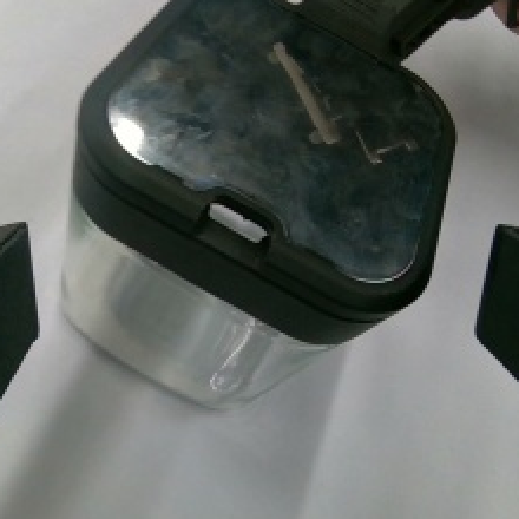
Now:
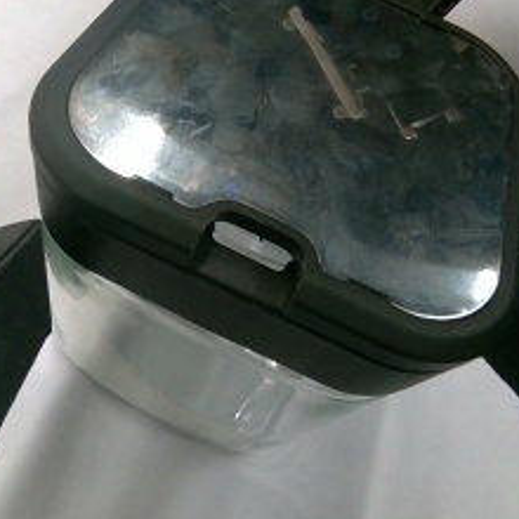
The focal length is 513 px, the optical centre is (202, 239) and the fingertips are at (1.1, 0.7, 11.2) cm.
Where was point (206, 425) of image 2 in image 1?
[189, 383]
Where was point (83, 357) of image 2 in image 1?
[89, 321]
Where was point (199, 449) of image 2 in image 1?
[181, 406]
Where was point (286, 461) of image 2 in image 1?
[252, 420]
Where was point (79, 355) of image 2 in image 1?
[85, 320]
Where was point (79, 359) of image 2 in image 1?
[84, 324]
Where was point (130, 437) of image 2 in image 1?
[124, 396]
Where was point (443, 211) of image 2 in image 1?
[379, 207]
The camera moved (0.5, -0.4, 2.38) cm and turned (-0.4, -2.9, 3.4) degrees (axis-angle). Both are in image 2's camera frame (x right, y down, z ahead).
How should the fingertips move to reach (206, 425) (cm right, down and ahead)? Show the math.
Same point in image 1: (189, 383)
Lens distortion: small
Without the rotation = (189, 383) rotated by (0.4, 2.9, -3.4) degrees = (223, 379)
Shift in y = 379 − 425 = -46 px
Pixels from centre = 379 − 239 = 140 px
Depth = (focal length × move down − pixels from centre × move ahead) / shift = (513 × (-0.4) − 140 × 2.38) / (-46) = (-205.2 − 333.2) / (-46) = -538.4 / (-46) = 11.7 cm
Right of the camera = (x − centre x) × depth / focal length = (206 − 202) × 11.7 / 513 = 0.1 cm
Down from the camera = (y − centre y) × depth / focal length = (425 − 239) × 11.7 / 513 = 4.2 cm
Offset = (right, down, depth) − fingertips = (0.1, 4.2, 11.7) − (1.1, 0.7, 11.2) = (-1.0, 3.5, 0.5) cm
Between the fingers? no
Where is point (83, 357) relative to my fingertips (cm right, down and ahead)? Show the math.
Same point in image 1: (89, 321)
Lens distortion: small
Without the rotation = (89, 321) rotated by (0.4, 2.9, -3.4) degrees = (121, 322)
Shift in x = 121 − 83 = 38 px
Pixels from centre = 121 − 202 = -81 px
Depth = (focal length × move right − pixels from centre × move ahead) / shift = (513 × 0.5 − (-81) × 2.38) / 38 = (256.5 − (-192.78)) / 38 = 449.28 / 38 = 11.8 cm
Right of the camera = (x − centre x) × depth / focal length = (83 − 202) × 11.8 / 513 = -2.7 cm
Down from the camera = (y − centre y) × depth / focal length = (357 − 239) × 11.8 / 513 = 2.7 cm
Offset = (right, down, depth) − fingertips = (-2.7, 2.7, 11.8) − (1.1, 0.7, 11.2) = (-3.8, 2.0, 0.6) cm
Between the fingers? no
